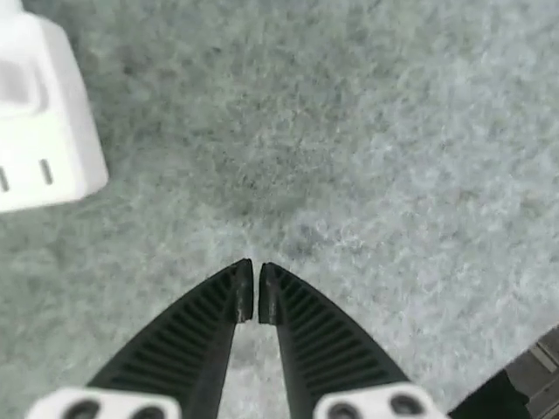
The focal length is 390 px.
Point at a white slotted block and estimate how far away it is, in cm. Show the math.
Position in the image: (39, 130)
Endpoints: (54, 23), (54, 203)
Size in pixels = 203 - 23 = 180 px
Physical size ≈ 5.6 cm
Distance from the camera = focal length * physical size / size in pixels = 390 * 5.6 / 180 = 12.1 cm
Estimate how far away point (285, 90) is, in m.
0.142
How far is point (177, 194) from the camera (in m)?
0.149
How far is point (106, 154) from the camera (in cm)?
14.2
